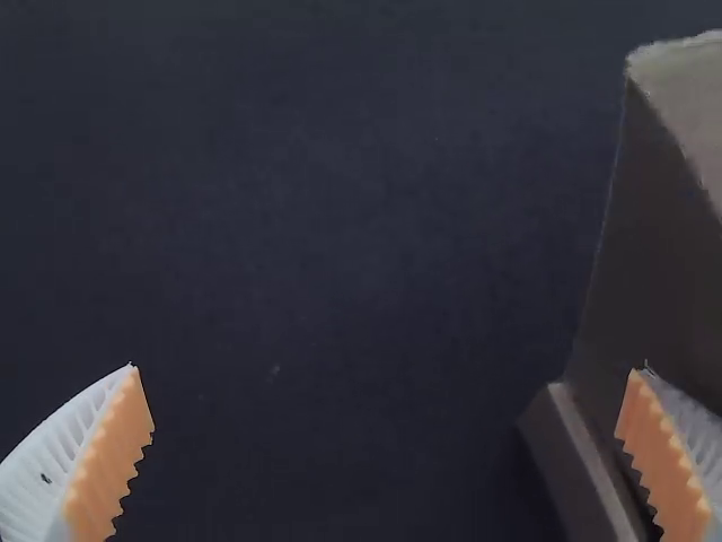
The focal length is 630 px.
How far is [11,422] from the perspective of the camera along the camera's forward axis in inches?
11.28

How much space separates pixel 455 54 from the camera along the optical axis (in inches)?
14.43

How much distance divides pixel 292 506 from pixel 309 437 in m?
0.034

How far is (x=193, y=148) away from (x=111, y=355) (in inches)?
5.22

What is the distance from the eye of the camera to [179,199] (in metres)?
0.336

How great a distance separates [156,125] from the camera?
361mm

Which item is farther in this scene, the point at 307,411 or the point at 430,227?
the point at 430,227

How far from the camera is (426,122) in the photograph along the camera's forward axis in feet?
1.131

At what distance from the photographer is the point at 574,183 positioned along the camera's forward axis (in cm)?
32.3

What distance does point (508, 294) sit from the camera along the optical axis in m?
0.300

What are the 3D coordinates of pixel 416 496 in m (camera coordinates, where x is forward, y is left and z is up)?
(0.264, -0.012, -0.095)

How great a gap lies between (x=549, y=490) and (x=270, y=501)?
0.411 feet

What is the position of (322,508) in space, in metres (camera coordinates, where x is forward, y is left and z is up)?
(0.264, 0.030, -0.102)

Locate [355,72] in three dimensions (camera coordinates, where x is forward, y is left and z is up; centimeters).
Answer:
(36.5, 2.0, 12.9)

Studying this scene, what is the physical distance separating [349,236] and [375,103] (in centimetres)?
9.0

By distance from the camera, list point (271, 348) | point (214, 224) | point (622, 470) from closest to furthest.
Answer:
point (622, 470), point (271, 348), point (214, 224)

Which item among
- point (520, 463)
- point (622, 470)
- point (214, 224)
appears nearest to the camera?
point (622, 470)

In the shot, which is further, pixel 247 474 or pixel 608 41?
pixel 608 41

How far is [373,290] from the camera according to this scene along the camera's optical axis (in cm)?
30.5

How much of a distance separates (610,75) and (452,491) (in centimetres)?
26.8

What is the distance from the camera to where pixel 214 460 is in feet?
0.903

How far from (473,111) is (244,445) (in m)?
0.222
